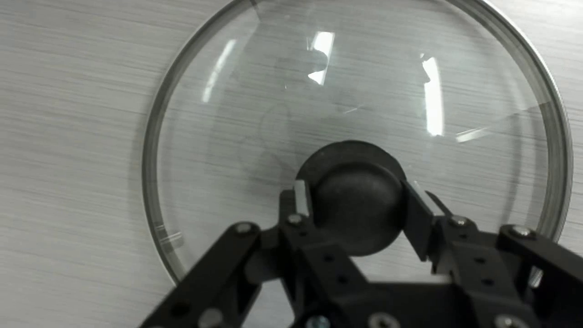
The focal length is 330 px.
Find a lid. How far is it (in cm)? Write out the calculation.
Pixel: (413, 76)
Opposite edges: (144, 147), (561, 101)
Size in pixels = √((561 − 144)² + (147 − 101)²) = 420 px
Real size ≈ 24.8 cm
Distance from the camera = focal length × real size / size in pixels = 330 × 24.8 / 420 = 19.5 cm
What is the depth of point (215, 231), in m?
0.24
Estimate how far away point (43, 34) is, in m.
0.22
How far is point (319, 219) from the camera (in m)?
0.16
